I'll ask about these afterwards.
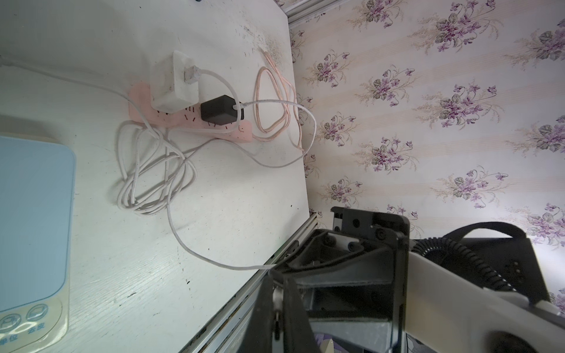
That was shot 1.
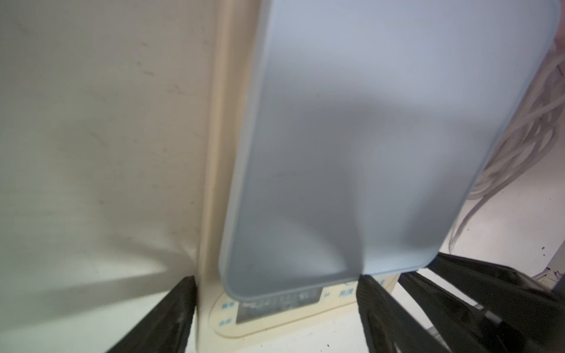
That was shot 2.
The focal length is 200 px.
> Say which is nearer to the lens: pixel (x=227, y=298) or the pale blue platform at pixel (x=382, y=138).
The pale blue platform at pixel (x=382, y=138), I think.
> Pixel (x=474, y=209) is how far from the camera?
Depth: 19.9cm.
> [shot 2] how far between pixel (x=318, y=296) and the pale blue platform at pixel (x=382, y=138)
9.0cm or so.
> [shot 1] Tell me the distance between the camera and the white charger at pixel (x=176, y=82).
Close to 22.6cm.
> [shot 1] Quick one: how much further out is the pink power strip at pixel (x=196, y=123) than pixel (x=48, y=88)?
Estimated 11.6cm.
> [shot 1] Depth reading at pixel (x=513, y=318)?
That's 8.7cm.
